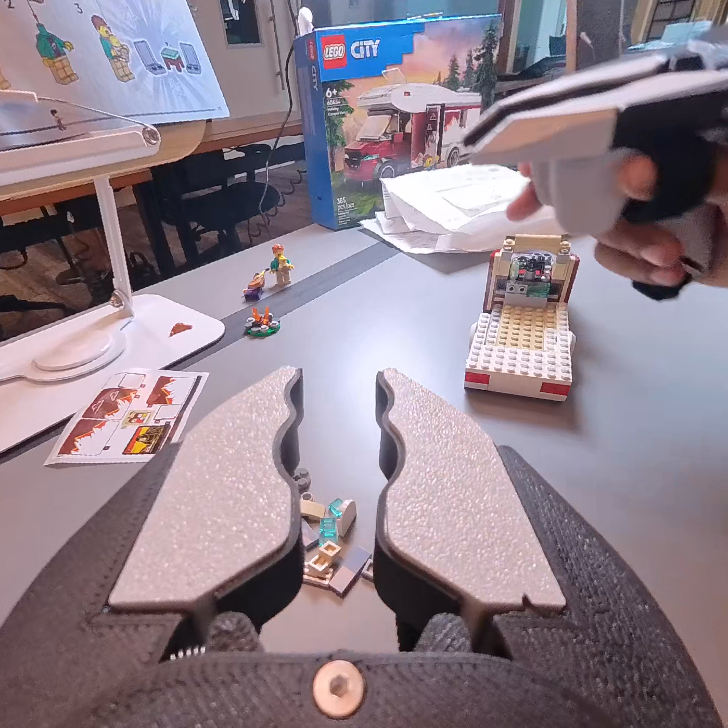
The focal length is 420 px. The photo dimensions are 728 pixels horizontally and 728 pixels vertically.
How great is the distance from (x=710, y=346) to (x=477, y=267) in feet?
0.74

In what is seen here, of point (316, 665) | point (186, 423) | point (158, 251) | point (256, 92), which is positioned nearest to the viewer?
point (316, 665)

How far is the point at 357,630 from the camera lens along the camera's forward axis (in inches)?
6.57

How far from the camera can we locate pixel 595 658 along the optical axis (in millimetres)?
55

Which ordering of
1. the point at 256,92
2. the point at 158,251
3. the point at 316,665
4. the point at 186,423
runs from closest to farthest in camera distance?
1. the point at 316,665
2. the point at 186,423
3. the point at 158,251
4. the point at 256,92

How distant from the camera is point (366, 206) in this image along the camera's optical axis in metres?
0.64

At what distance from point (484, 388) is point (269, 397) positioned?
0.21 metres

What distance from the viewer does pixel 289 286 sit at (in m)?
0.47

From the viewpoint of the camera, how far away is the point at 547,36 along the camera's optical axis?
542.5cm

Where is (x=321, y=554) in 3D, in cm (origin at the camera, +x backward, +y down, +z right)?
(-19.0, 9.1, -2.1)

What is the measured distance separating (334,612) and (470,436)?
126mm

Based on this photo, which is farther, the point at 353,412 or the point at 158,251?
the point at 158,251

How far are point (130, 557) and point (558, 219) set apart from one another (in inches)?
8.87

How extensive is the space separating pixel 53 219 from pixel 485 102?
1.33 m

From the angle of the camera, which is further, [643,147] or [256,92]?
[256,92]

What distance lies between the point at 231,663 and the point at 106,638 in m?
0.02

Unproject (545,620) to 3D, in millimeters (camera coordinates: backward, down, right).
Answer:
(-60, 38, 26)

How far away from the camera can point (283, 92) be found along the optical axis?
5.14 m

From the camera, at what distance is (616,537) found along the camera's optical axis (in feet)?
0.66

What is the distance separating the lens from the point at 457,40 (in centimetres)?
59.1

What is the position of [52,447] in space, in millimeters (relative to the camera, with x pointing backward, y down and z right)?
(-268, 58, -212)

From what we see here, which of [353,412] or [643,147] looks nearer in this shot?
[643,147]

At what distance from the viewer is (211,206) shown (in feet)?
6.75
